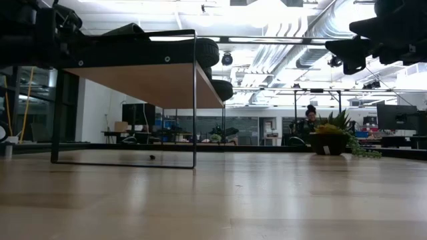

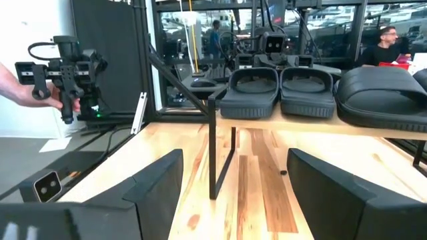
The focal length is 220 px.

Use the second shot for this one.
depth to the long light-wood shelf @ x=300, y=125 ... 30.5 cm
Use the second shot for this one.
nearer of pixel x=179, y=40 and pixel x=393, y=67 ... Pixel x=393, y=67
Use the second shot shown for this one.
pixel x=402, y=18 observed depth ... 297.6 cm
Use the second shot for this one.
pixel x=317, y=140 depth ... 59.5 cm
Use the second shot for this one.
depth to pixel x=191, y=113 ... 78.8 cm
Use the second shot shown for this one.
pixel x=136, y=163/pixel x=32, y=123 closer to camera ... Pixel x=136, y=163
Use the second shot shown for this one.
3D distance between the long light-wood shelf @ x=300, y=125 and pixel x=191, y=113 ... 52.9 cm
